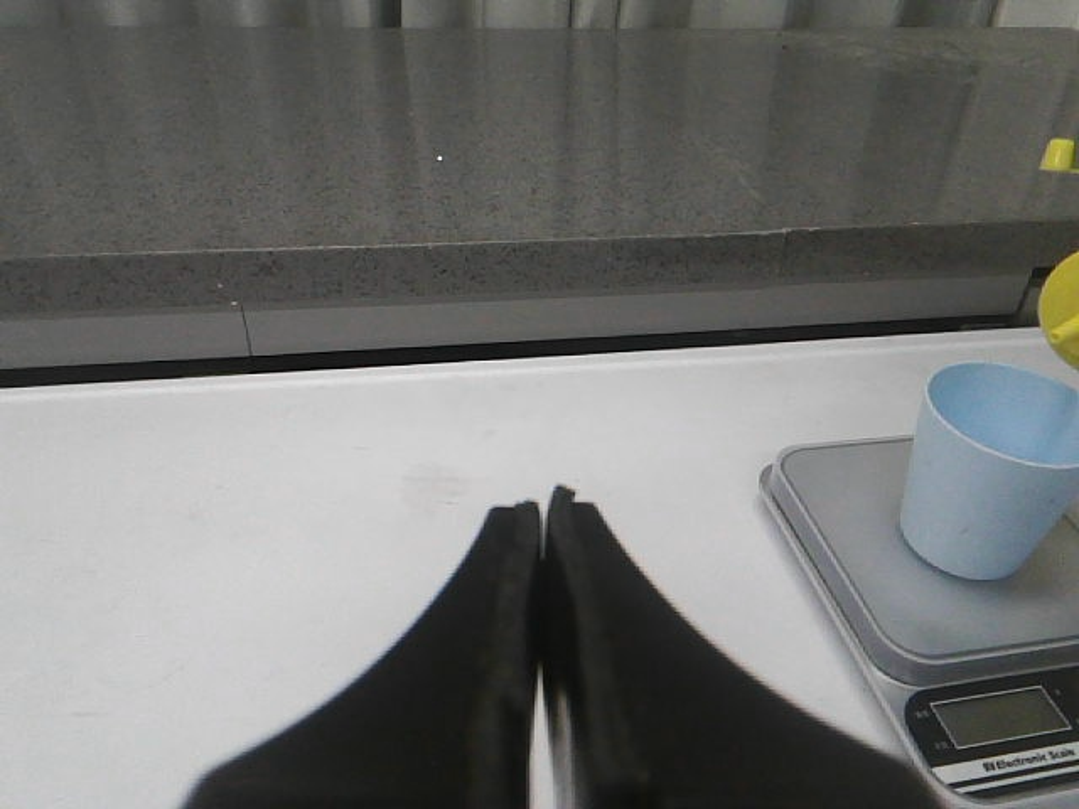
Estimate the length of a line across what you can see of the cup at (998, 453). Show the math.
Physical size ≈ 10.0 cm
Opposite edges: (973, 579), (1015, 368)
Size in pixels = √((1015 − 973)² + (579 − 368)²) = 215 px
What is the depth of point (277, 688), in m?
0.380
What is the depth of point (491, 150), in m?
0.689
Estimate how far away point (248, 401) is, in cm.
55.6
